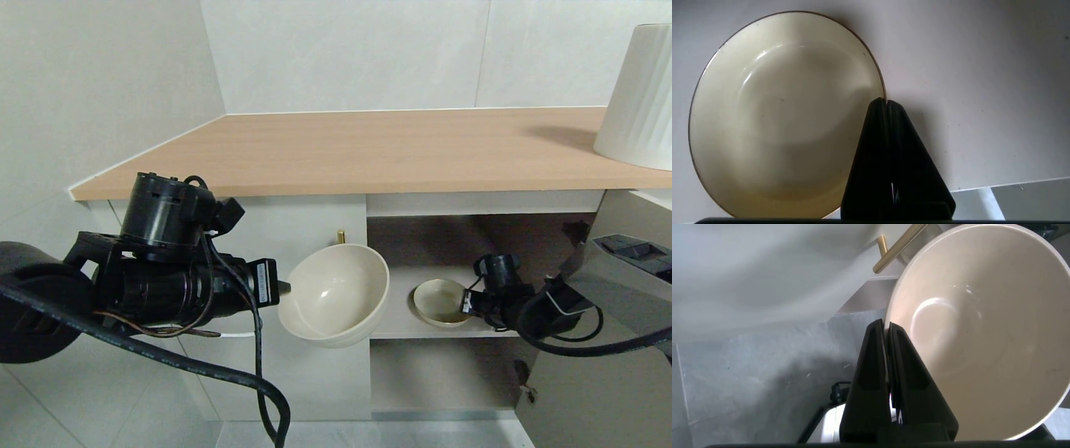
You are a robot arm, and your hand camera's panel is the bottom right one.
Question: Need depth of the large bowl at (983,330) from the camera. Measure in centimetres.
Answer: Somewhere near 19.5 centimetres.

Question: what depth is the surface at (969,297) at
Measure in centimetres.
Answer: The camera is 18.9 centimetres from the surface at (969,297).

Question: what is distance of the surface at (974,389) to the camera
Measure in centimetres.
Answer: 18.8 centimetres, roughly.

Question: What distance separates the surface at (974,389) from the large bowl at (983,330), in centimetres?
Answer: About 5.8 centimetres apart.

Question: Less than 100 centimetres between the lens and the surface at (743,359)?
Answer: yep

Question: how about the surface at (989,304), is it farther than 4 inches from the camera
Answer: yep

